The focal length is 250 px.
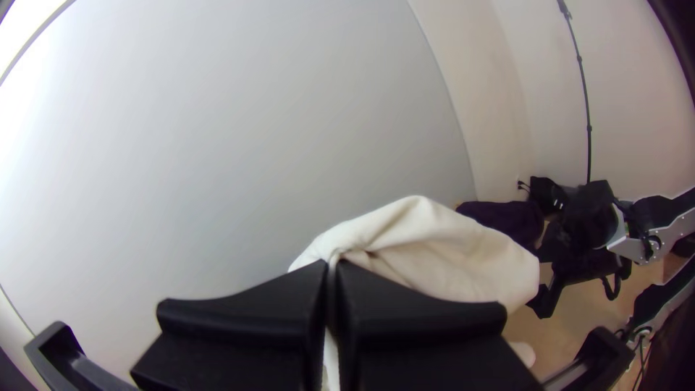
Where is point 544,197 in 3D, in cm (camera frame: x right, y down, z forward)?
(117.0, -1.7, 98.6)

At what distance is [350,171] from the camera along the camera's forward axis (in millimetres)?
700

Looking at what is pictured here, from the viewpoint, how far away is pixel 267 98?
56.2 centimetres

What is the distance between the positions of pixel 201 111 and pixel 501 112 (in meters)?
1.340

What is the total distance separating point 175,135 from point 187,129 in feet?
0.110

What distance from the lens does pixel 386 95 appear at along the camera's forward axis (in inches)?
28.09

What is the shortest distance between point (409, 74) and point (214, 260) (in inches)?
32.36

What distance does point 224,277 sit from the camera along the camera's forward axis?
1.928ft

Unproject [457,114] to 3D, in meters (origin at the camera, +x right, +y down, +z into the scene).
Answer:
(0.517, -0.348, 0.879)

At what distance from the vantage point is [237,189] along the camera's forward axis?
0.573m

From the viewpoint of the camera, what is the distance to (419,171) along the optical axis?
0.823m

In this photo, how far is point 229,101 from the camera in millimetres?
523

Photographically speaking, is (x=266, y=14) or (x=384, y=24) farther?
(x=384, y=24)

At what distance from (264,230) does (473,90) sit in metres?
1.023

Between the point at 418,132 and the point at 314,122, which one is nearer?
the point at 314,122

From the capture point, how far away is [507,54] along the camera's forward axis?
104.1 cm

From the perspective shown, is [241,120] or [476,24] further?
[476,24]

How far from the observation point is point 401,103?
743 millimetres

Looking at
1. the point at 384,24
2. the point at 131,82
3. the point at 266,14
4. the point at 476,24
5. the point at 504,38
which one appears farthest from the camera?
the point at 504,38

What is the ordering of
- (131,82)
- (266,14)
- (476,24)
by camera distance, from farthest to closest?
(476,24) → (266,14) → (131,82)

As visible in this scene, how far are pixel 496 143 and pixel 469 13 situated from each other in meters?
0.698

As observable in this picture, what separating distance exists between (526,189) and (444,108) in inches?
32.35

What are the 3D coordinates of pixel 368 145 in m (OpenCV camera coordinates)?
(0.114, -0.159, 0.714)
